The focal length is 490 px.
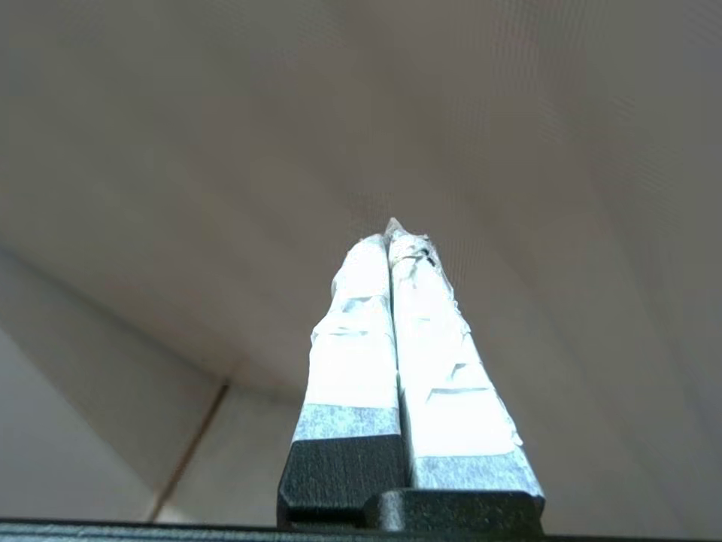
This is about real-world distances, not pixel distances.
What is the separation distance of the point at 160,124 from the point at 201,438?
111.5 cm

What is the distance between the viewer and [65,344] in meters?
1.068

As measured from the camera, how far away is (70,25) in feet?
1.067

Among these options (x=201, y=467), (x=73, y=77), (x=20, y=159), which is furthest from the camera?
(x=201, y=467)

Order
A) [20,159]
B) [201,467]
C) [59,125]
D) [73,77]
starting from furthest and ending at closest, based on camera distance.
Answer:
1. [201,467]
2. [20,159]
3. [59,125]
4. [73,77]

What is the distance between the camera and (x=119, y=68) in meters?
0.345

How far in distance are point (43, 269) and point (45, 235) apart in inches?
10.67

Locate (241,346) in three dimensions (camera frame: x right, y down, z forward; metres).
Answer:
(-0.229, 0.145, 0.920)

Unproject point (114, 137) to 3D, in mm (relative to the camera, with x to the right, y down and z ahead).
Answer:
(-223, -121, 431)

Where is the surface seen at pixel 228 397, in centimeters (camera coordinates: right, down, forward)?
(-37.5, 35.6, 135.3)

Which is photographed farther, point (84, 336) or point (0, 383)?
point (84, 336)

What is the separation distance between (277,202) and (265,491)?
855 mm

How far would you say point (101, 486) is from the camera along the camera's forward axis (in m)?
1.126

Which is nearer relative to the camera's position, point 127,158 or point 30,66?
point 30,66

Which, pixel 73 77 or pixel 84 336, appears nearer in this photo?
pixel 73 77

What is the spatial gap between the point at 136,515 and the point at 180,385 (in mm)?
325

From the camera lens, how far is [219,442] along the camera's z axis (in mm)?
1251

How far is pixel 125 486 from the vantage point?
1.166 m

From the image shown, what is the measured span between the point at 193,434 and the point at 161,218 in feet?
3.031

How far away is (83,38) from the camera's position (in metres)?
0.331

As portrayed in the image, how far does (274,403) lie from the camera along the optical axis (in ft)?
4.017

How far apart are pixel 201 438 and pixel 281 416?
0.285 meters

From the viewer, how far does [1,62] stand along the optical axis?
0.399m
